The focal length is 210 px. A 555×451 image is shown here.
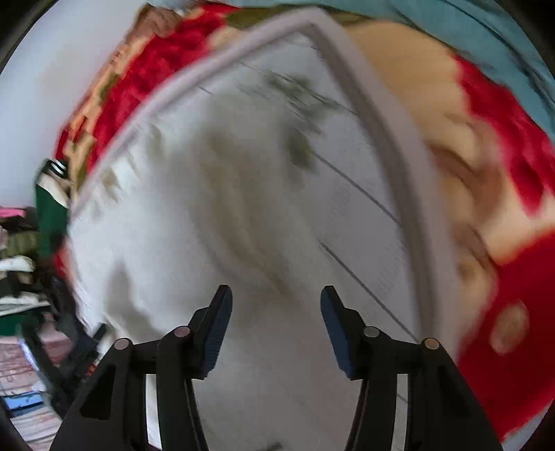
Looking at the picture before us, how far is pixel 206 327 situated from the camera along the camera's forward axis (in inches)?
3.22

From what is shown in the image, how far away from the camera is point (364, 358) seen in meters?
0.064

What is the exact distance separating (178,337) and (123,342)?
0.085 ft

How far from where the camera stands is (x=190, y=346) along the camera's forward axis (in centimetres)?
7.0

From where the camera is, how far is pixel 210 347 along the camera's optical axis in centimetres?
7.6

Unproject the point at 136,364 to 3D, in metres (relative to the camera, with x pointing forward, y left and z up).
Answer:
(0.058, 0.054, -0.049)

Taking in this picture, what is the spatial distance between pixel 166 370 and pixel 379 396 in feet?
0.218

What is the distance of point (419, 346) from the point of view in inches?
2.47

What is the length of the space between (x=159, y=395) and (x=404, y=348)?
8.8 cm

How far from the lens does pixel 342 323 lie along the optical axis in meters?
0.082

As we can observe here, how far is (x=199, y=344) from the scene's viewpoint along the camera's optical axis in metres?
0.071

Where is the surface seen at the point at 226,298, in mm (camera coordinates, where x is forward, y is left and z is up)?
(110, 28, -34)

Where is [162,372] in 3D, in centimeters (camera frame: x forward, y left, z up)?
(5.1, 3.7, -4.4)

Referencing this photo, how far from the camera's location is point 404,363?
5.9cm

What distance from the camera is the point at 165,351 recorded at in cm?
6.0

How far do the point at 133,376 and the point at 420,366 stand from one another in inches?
4.18
